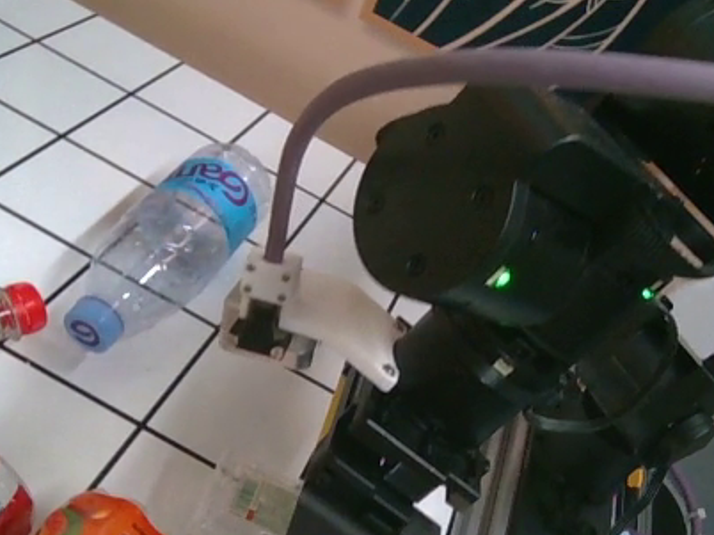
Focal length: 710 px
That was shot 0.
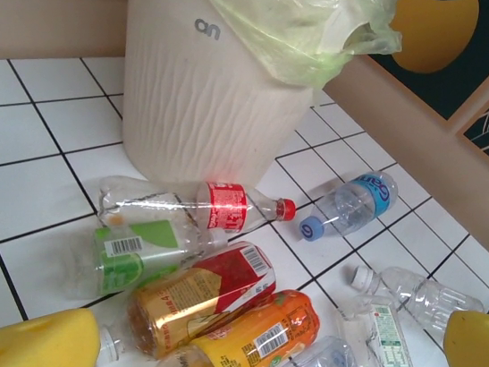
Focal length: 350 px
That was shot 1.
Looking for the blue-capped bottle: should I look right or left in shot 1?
Right.
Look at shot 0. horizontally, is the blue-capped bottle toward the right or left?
Left.
